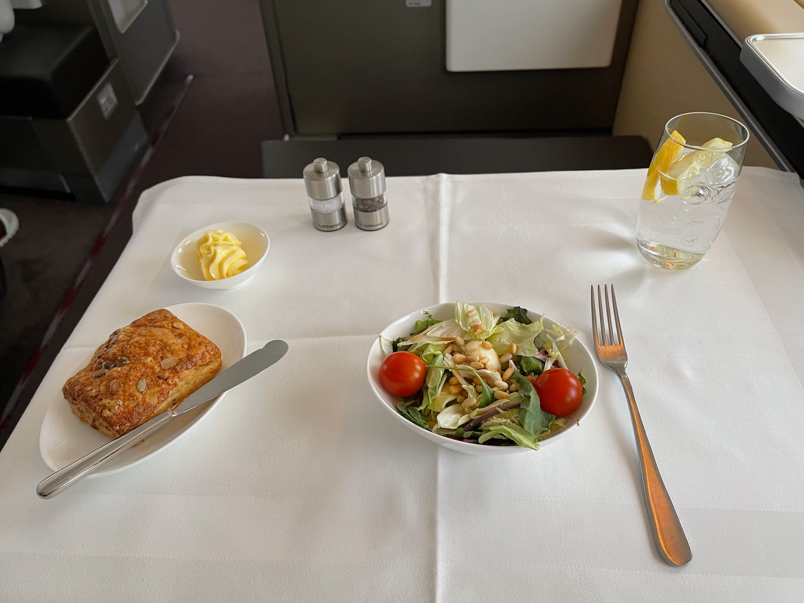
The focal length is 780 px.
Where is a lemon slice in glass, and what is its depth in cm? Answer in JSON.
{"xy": [691, 165], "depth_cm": 52.3}
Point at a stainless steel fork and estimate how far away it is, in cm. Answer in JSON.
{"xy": [647, 463], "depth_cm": 44.4}
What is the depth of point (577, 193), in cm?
64.1
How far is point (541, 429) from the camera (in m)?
0.44
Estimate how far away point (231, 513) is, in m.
0.44
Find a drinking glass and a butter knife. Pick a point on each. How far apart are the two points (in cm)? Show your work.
Drinking glass: at (690, 188), depth ≈ 53.1 cm
Butter knife: at (164, 419), depth ≈ 46.7 cm
Gap across the image ≈ 36.7 cm
Depth gap = 53.1 - 46.7 = 6.4 cm
Straight-line distance = √(gap across the image² + depth gap²) = √(36.7² + 6.4²) = 37.3 cm
